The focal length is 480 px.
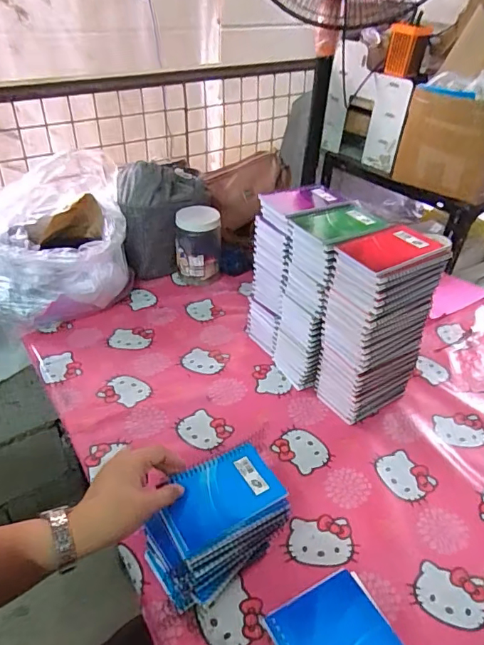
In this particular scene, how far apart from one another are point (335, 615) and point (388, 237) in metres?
0.493

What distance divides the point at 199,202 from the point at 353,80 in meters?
0.543

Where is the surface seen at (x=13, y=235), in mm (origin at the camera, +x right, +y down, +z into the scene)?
(-468, -178, 973)

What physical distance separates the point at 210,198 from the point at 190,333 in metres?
0.326

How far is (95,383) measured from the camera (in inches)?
31.98

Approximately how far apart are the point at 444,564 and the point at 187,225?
0.767 metres

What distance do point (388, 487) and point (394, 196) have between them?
3.957ft

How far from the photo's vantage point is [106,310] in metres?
0.993

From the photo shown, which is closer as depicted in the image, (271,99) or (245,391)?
(245,391)

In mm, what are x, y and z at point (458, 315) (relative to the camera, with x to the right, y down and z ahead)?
(456, -15, 1017)

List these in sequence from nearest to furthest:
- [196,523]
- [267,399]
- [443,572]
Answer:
1. [196,523]
2. [443,572]
3. [267,399]

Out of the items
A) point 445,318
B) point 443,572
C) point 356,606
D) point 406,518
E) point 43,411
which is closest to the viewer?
point 356,606

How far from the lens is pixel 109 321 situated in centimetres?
96.9

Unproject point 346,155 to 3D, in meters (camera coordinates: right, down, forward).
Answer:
(0.296, -0.472, 1.364)

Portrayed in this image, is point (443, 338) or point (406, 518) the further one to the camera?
point (443, 338)

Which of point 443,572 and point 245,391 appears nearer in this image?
point 443,572

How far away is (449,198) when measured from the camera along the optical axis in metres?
1.117

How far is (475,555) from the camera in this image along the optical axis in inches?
23.40

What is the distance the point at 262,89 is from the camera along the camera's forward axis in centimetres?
125.2

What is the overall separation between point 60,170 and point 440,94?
2.702ft

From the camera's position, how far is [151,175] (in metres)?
1.020

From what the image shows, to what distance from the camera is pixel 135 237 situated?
3.422 feet

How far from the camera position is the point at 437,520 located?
63.3 centimetres
